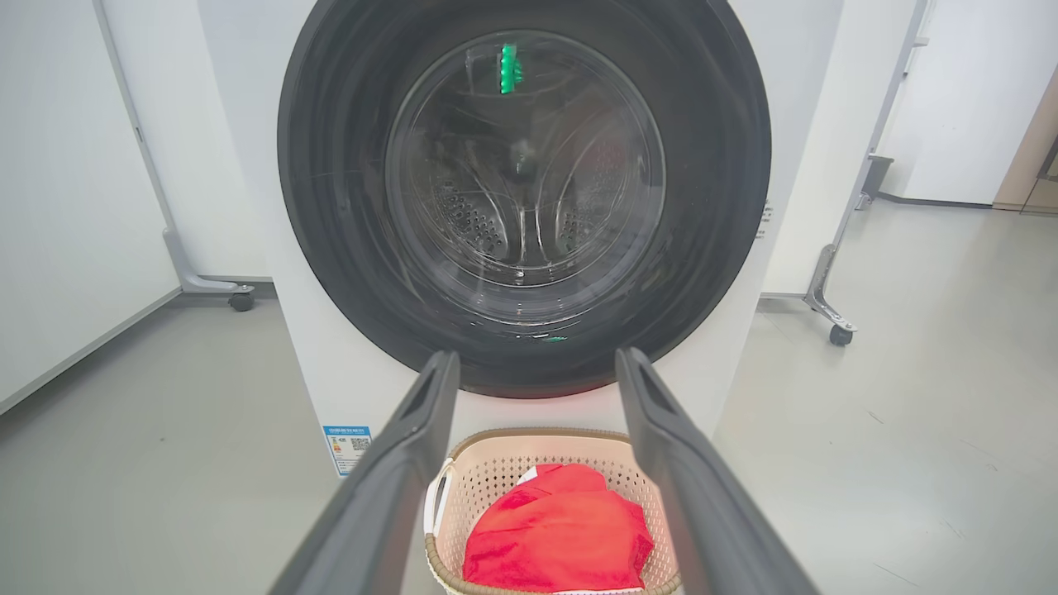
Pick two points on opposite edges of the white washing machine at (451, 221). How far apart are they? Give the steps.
Actual size: about 55.0 cm
Opposite edges: (260, 221), (778, 221)
Size in the image = 778 - 260 = 518 px
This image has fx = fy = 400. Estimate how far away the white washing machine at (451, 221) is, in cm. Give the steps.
Depth = focal length * actual size / size in the image = 400 * 55.0 / 518 = 42.5 cm
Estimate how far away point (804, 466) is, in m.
0.67
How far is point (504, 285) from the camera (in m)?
0.51
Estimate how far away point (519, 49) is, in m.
0.37
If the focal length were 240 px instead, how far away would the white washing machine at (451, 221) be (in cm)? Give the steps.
Depth = focal length * actual size / size in the image = 240 * 55.0 / 518 = 25.5 cm
